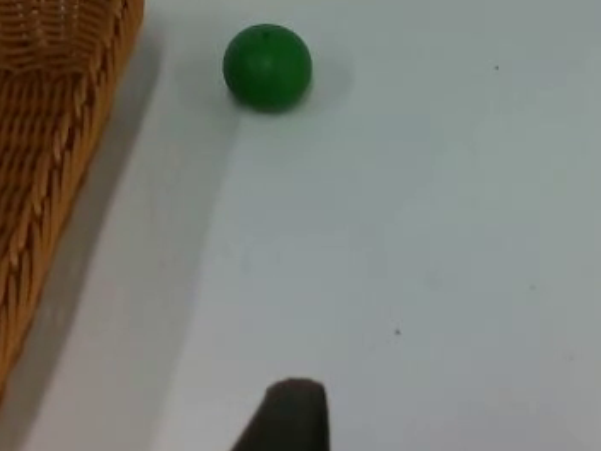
Operator: Quick one: is the green ball at (267, 60) under 2.7 cm wide? True or false?
Robot: False
Operator: Need depth of the green ball at (267, 60) from the camera. [cm]
Robot: 49.0 cm
